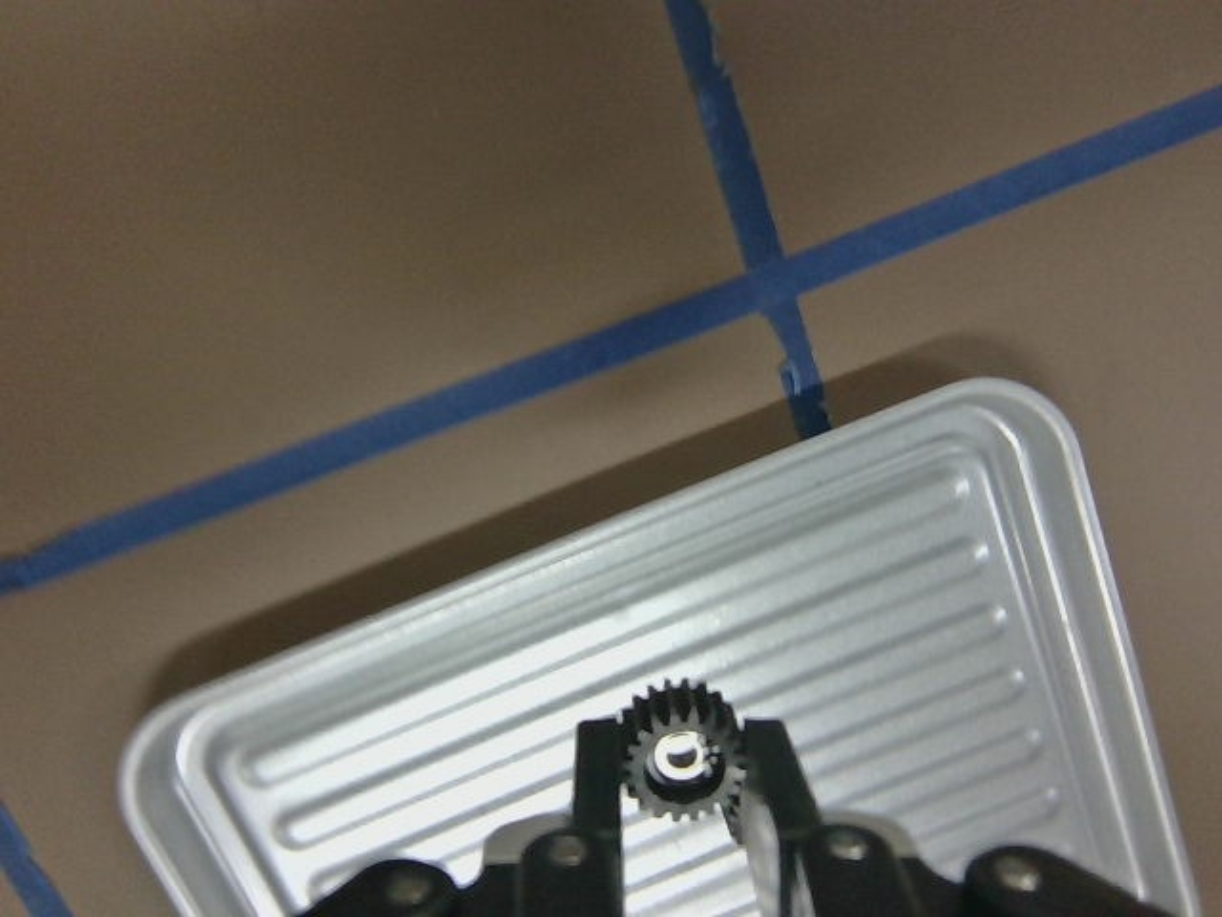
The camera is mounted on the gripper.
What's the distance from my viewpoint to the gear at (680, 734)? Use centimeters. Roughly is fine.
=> 15 cm
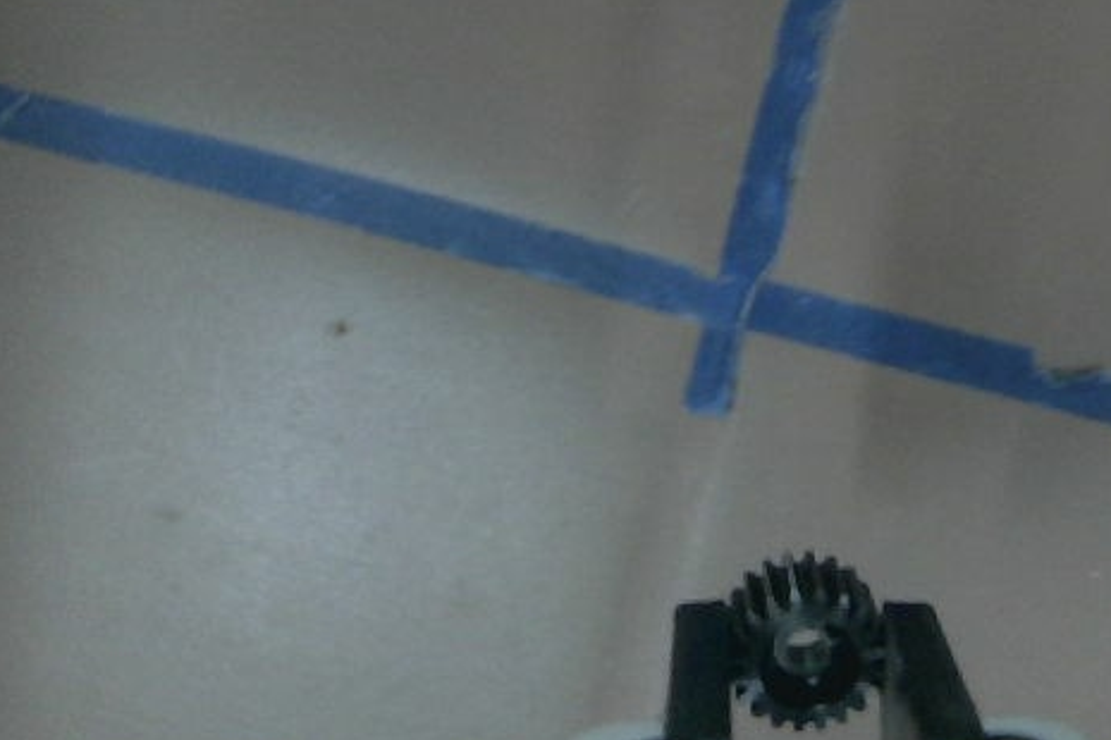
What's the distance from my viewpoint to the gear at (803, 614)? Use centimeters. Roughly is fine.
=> 15 cm
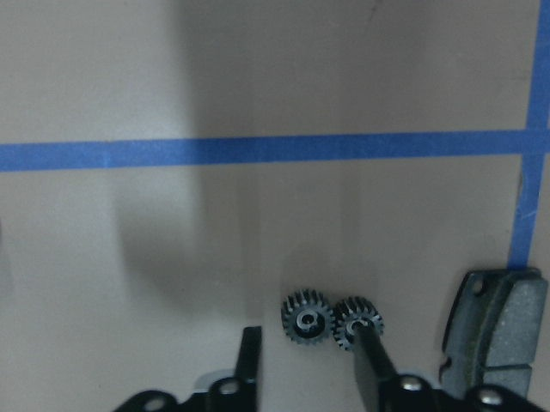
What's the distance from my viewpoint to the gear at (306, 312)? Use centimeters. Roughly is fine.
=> 18 cm
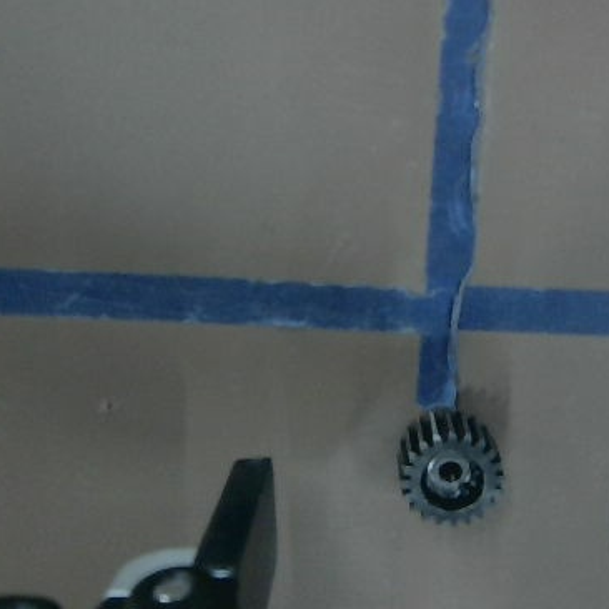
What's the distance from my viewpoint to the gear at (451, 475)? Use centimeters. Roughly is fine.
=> 17 cm
